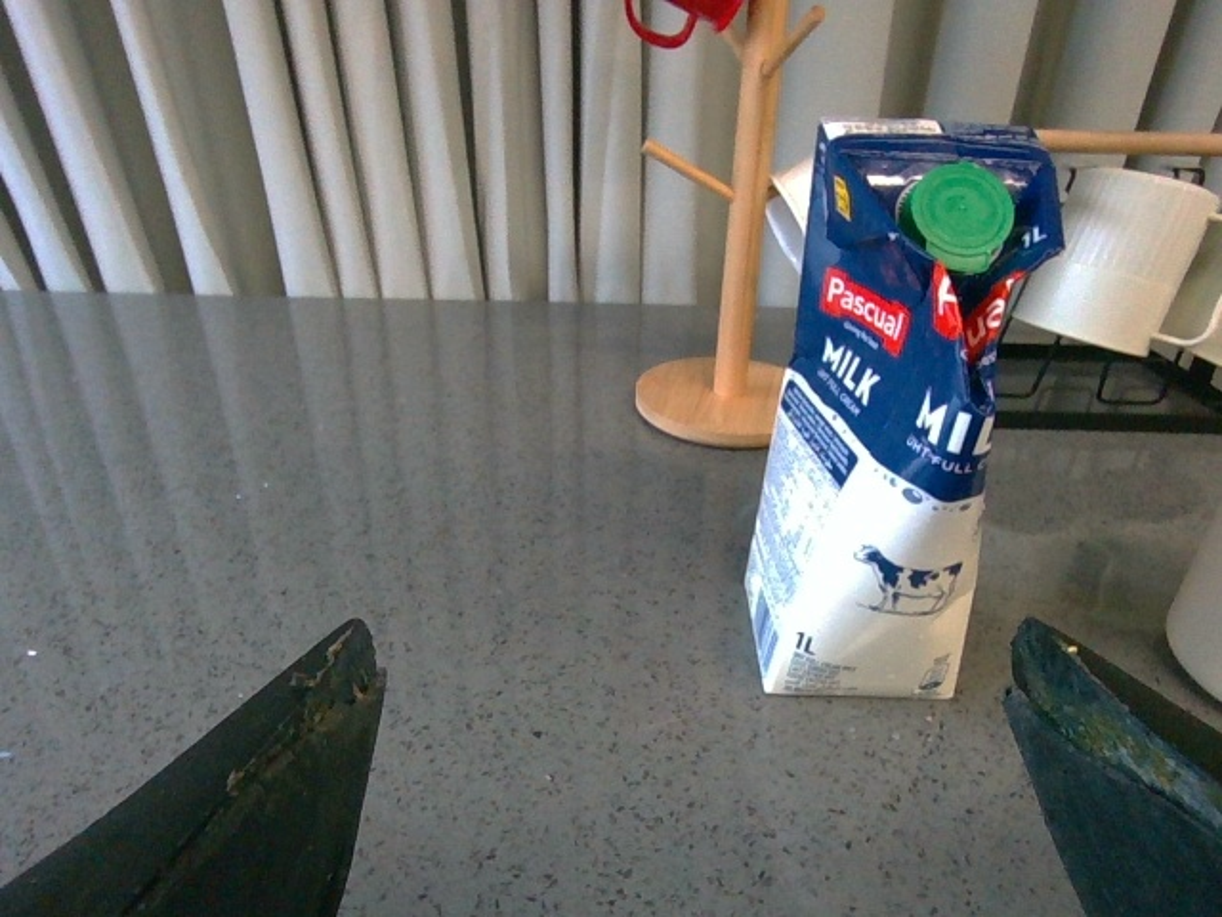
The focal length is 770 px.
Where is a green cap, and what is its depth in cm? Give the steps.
Location: (957, 211)
Edges: (919, 180), (1001, 246)
Apparent size = √((1001 − 919)² + (246 − 180)²) = 105 px
Physical size ≈ 3.0 cm
Distance from the camera = focal length × physical size / apparent size = 770 × 3.0 / 105 = 22.0 cm
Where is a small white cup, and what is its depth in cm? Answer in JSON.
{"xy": [787, 211], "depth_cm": 45.3}
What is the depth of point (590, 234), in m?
0.700
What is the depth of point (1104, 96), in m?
0.623
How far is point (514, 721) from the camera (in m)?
0.284
